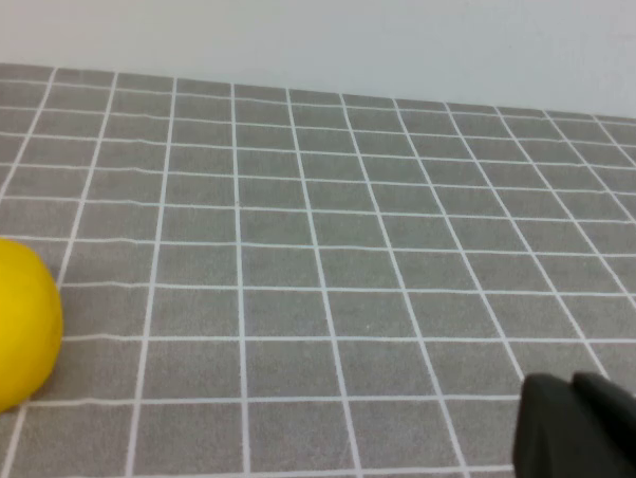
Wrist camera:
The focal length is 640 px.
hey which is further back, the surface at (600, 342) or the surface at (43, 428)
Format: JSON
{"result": "surface at (600, 342)"}

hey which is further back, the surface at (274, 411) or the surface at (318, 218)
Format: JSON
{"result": "surface at (318, 218)"}

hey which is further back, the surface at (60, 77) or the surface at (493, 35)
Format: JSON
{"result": "surface at (493, 35)"}

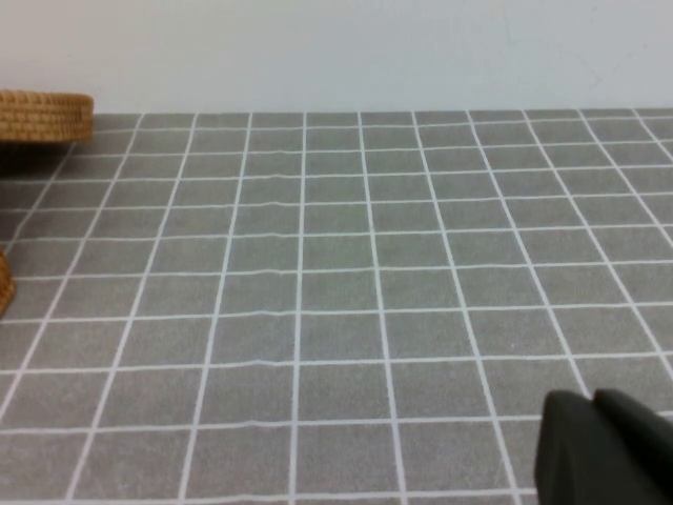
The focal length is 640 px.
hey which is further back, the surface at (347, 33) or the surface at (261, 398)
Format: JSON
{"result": "surface at (347, 33)"}

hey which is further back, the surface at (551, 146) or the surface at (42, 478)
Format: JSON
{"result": "surface at (551, 146)"}

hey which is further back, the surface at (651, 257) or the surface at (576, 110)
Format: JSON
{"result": "surface at (576, 110)"}

